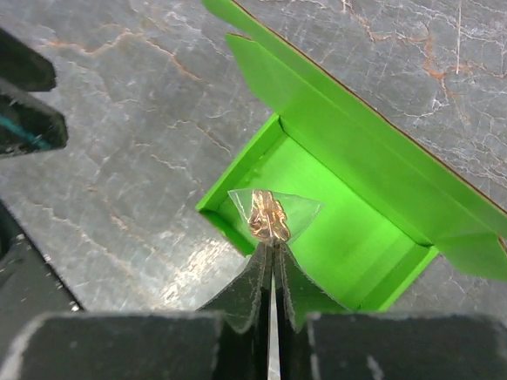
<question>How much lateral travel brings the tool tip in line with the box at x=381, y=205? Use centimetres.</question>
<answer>6.7 cm to the right</answer>
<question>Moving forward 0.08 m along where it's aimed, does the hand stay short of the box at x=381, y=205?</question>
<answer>no</answer>
